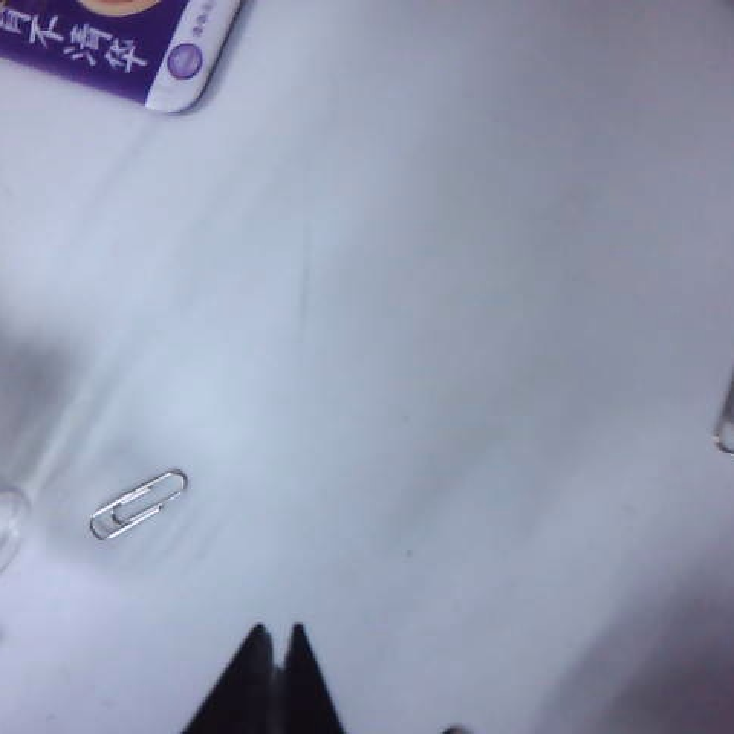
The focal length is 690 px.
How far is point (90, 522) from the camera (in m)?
0.184
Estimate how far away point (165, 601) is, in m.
0.176
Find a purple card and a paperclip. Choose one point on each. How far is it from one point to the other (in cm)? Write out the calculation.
Purple card: pixel (150, 52), depth ≈ 19.7 cm
Paperclip: pixel (106, 528), depth ≈ 18.3 cm
Gap across the image ≈ 13.1 cm
Depth gap = 19.7 - 18.3 = 1.4 cm
Distance = sqrt(gap across the image^2 + depth gap^2) = sqrt(13.1^2 + 1.4^2) = 13.2 cm
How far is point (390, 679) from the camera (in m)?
0.161
